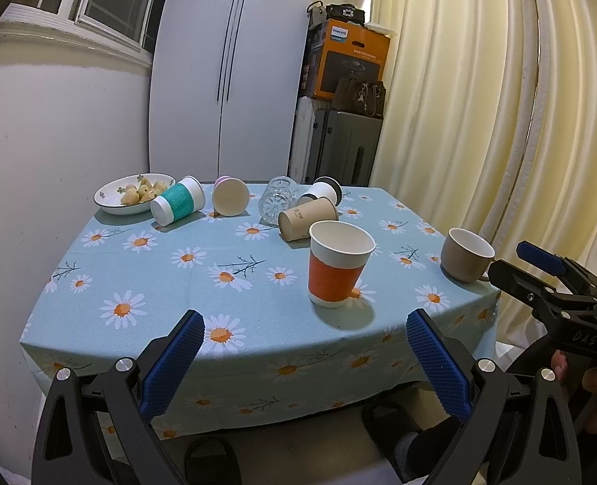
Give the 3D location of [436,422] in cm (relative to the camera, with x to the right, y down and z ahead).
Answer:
(37.7, 50.3, 49.3)

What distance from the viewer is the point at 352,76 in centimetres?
128.5

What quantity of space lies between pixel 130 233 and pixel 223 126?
53.83 inches

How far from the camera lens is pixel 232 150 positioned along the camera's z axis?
1.628m

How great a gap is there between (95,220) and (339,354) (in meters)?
0.524

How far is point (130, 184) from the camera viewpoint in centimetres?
48.3

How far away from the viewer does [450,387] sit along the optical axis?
0.064 m

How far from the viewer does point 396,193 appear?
1.328 meters

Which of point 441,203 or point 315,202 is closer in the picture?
point 315,202

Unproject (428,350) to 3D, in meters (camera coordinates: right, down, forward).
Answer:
(0.051, 0.043, 0.084)

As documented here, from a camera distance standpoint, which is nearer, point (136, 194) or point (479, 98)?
point (136, 194)

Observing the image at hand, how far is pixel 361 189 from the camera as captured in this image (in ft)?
2.448

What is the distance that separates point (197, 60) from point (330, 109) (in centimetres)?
92.7

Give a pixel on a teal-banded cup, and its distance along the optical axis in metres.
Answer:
(179,204), 0.420 metres

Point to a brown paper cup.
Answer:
(306, 222)

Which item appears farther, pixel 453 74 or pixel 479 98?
pixel 453 74

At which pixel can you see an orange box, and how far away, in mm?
(351,66), 1247 mm

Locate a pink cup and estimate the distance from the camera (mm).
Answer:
[230, 195], 474 mm

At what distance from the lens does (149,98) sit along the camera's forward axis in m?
1.250

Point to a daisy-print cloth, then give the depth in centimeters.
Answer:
(183, 280), 31.8 centimeters

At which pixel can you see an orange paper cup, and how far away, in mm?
(339, 265), 269 mm

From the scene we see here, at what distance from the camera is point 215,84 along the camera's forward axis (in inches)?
53.03

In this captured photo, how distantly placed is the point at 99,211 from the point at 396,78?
146.0cm
